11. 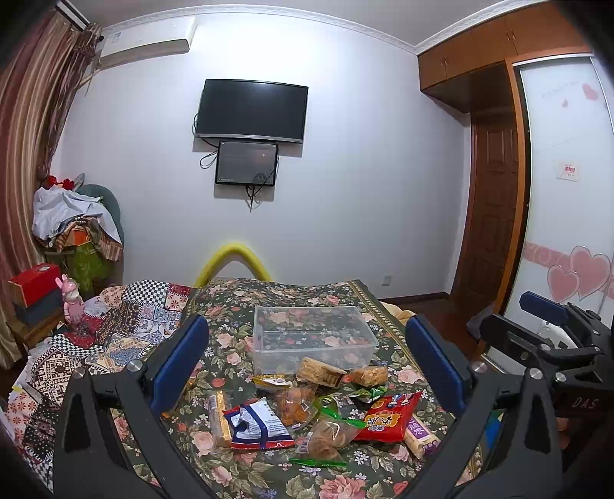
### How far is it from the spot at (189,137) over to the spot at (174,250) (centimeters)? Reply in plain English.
The distance of the spot at (189,137) from the spot at (174,250) is about 79 centimetres.

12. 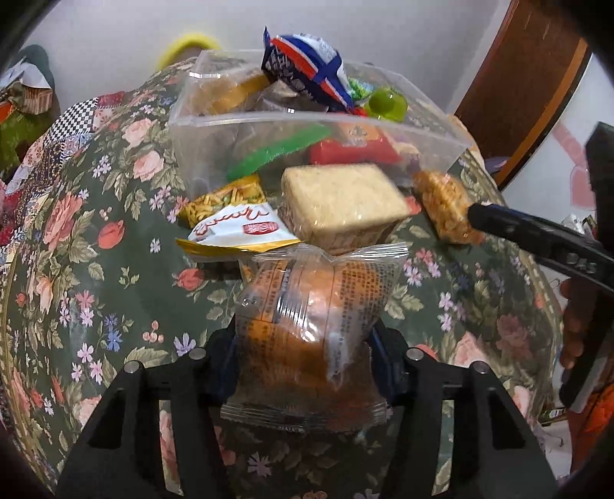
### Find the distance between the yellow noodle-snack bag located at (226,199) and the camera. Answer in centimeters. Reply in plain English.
The picture puts the yellow noodle-snack bag located at (226,199) at a depth of 14 centimetres.

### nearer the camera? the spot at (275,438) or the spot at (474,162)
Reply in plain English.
Of the spot at (275,438) and the spot at (474,162), the one in front from the camera's view is the spot at (275,438).

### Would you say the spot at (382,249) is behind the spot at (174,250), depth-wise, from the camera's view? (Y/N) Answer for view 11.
Y.

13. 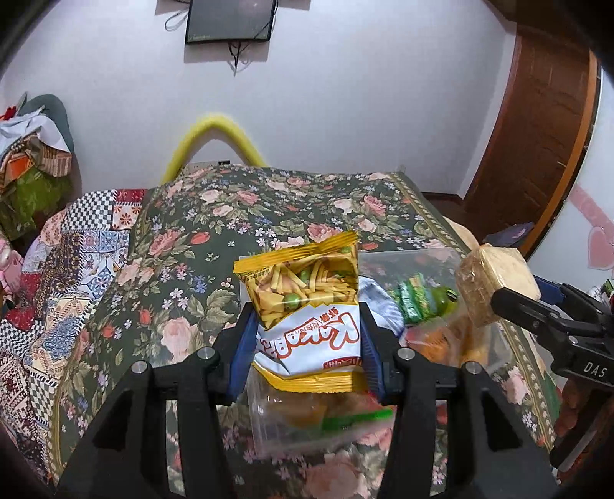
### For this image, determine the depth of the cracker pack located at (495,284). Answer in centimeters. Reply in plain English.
The z-distance from the camera to the cracker pack located at (495,284) is 12 centimetres.

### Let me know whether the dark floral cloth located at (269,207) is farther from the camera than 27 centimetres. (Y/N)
Y.

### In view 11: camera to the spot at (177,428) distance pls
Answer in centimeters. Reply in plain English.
The z-distance from the camera to the spot at (177,428) is 26 centimetres.

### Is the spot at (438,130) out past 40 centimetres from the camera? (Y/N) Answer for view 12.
N.

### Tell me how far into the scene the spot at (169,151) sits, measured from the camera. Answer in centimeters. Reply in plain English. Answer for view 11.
The camera is separated from the spot at (169,151) by 131 centimetres.

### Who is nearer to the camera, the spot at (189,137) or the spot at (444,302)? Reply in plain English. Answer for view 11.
The nearer to the camera, of the spot at (189,137) and the spot at (444,302), is the spot at (189,137).

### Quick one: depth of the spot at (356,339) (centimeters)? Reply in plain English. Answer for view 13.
The distance between the lens and the spot at (356,339) is 10 centimetres.

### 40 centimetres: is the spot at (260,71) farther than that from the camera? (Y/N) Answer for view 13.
Y.

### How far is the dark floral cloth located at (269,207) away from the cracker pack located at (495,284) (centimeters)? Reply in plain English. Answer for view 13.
The distance of the dark floral cloth located at (269,207) from the cracker pack located at (495,284) is about 35 centimetres.

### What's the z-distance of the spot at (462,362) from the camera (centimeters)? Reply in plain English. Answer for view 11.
From the lens, the spot at (462,362) is about 7 centimetres away.

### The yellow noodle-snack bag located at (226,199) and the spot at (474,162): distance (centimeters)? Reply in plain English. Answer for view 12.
The vector from the yellow noodle-snack bag located at (226,199) to the spot at (474,162) has a length of 35 centimetres.

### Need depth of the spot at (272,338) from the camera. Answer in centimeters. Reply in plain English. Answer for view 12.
Seen from the camera, the spot at (272,338) lies at a depth of 8 centimetres.

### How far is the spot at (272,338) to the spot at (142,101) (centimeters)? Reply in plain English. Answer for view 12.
The estimated distance from the spot at (142,101) to the spot at (272,338) is 34 centimetres.

